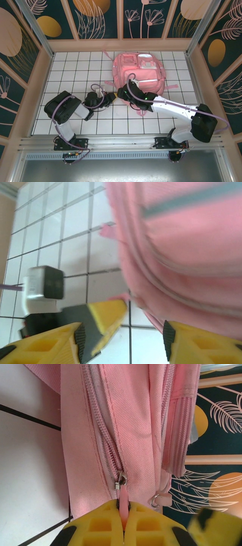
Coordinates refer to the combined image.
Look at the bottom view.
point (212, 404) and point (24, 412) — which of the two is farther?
point (212, 404)

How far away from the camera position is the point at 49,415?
0.469ft

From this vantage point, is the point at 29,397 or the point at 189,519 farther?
the point at 189,519

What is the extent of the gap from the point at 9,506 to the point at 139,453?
9.9cm

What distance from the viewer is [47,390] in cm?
14.0

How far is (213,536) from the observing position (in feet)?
0.47

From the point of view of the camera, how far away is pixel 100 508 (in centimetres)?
8.0

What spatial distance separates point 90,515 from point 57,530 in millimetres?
106

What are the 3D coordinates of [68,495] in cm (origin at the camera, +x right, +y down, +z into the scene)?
(-6.0, 4.6, 17.1)

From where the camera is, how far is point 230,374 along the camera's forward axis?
66.1cm

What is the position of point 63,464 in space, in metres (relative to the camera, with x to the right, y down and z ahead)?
(-0.062, 0.009, 0.163)

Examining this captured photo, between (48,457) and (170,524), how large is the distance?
0.12m

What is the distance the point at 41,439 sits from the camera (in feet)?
0.44

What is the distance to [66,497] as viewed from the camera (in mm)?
167

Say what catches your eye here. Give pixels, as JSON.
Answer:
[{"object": "zip", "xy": [99, 421]}]

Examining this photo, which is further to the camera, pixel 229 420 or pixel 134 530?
pixel 229 420

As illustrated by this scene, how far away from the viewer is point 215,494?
650 mm

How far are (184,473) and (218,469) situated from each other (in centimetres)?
13.9
